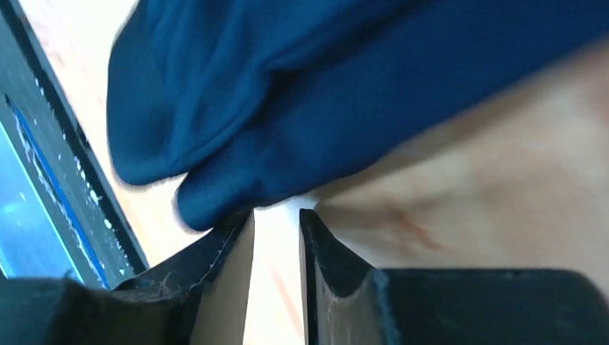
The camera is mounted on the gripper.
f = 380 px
How far away from the viewer does point (494, 170) sit?
(1) 22.6 inches
(2) 4.1 inches
(3) 12.8 inches
(4) 7.2 inches
(2)
How far does point (328, 277) lie from the point of view of this shot?
(1) 3.1 inches
(2) 1.8 inches
(1)
Is point (573, 10) or point (226, 152) the nearer one?
(1) point (226, 152)
(2) point (573, 10)
(2)
Check whether the distance from the camera to point (23, 124) is below 20 inches.
(1) No
(2) Yes
(2)
Straight-line distance, point (494, 170) to point (23, 124)?
(1) 14.5 inches
(2) 133.4 inches
(3) 63.6 inches
(4) 30.3 inches
(1)
Say the depth of point (157, 82).
(1) 2.7 inches
(2) 4.9 inches
(2)
Please report the distance between the lens and point (599, 249).
(1) 0.4 inches
(2) 0.8 inches
(3) 3.8 inches
(4) 1.7 inches
(3)
